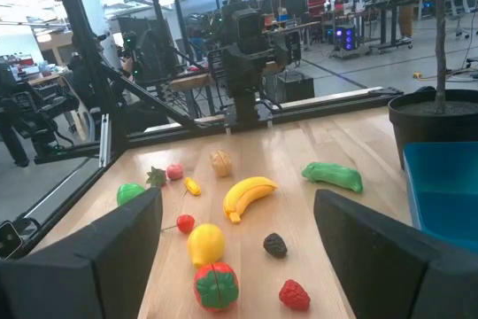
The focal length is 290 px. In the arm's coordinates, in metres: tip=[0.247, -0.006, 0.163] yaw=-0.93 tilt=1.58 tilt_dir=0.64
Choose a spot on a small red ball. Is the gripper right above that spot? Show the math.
Small red ball: at (186, 221)
Spot straight below the gripper: below the picture
Error right in the picture ~ -0.080 m
Error up in the picture ~ 0.243 m
Picture right, in the arm's axes = (cos(yaw), sin(yaw)) = (cos(-0.93), sin(-0.93)) = (0.598, -0.802)
Picture up, in the arm's axes = (-sin(yaw), cos(yaw)) = (0.802, 0.598)
Move = error right * picture right + error up * picture up = -0.080 * (0.598, -0.802) + 0.243 * (0.802, 0.598) = (0.147, 0.209) m
New position = tip + move = (0.247, -0.006) + (0.147, 0.209) = (0.394, 0.203) m
Distance to move = sqrt(0.147**2 + 0.209**2) = 0.256 m
Lined up (within 0.02 m)? 0.256 >= 0.02, so no
